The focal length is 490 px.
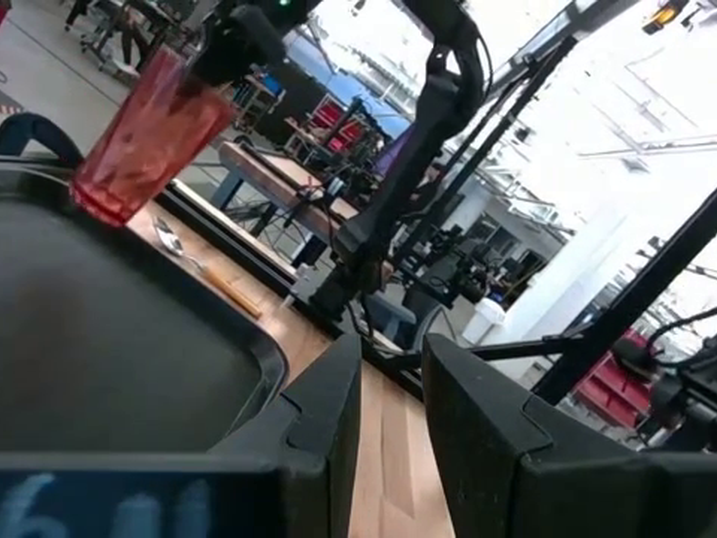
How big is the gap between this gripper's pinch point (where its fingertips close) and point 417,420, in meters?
0.630

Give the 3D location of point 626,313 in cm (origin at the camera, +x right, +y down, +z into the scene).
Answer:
(40.7, 6.7, 73.5)

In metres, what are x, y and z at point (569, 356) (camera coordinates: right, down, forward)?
(0.333, 0.138, 0.761)

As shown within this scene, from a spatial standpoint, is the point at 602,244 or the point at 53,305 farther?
the point at 602,244

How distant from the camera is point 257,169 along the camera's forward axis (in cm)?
180.6

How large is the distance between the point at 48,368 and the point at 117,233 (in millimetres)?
244

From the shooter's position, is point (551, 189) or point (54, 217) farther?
point (551, 189)

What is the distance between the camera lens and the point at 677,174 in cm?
439.3

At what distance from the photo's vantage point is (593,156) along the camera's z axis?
4.938m

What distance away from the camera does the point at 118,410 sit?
340 millimetres

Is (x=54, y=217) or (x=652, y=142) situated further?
(x=652, y=142)

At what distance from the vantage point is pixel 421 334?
2.150 m

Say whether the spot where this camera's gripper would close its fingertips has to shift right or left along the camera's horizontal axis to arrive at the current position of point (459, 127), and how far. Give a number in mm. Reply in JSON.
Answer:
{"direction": "right", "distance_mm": 130}

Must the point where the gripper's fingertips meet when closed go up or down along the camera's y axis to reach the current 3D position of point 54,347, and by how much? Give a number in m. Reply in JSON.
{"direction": "down", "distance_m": 0.038}

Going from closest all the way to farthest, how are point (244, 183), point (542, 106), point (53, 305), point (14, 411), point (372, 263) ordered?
1. point (14, 411)
2. point (53, 305)
3. point (372, 263)
4. point (244, 183)
5. point (542, 106)

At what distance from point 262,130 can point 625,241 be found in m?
3.616

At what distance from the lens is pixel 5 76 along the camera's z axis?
3259 millimetres

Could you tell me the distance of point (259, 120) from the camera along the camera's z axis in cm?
482.1

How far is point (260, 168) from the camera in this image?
5.994 ft

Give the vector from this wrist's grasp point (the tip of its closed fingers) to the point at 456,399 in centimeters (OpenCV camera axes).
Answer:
(0.7, 0.2, -2.9)

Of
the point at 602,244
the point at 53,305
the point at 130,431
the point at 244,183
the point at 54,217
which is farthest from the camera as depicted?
the point at 602,244

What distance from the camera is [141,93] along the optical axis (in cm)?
43.6

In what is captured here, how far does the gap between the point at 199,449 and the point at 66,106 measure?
4.018 metres

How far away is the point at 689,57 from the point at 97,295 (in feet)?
14.654

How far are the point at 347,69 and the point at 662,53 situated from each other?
2.763 m

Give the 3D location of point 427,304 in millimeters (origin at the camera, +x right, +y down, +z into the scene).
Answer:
(294, 149, 2053)

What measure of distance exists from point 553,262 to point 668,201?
3.643 ft
